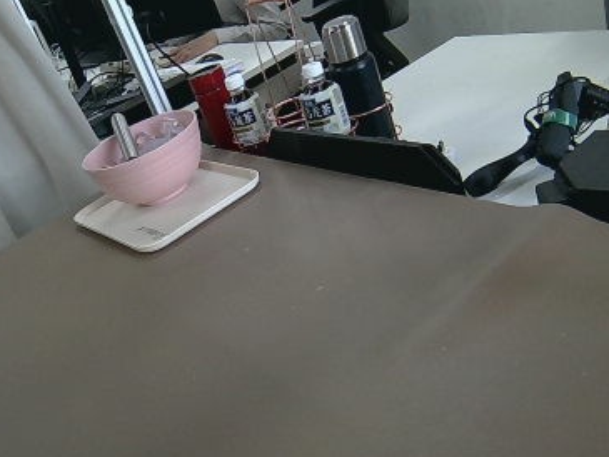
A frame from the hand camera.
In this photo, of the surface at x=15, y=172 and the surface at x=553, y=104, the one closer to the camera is the surface at x=553, y=104.
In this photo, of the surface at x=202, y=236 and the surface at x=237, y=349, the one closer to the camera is the surface at x=237, y=349.
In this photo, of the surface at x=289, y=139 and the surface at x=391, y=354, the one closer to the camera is the surface at x=391, y=354.
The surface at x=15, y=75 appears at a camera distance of 1813 mm.
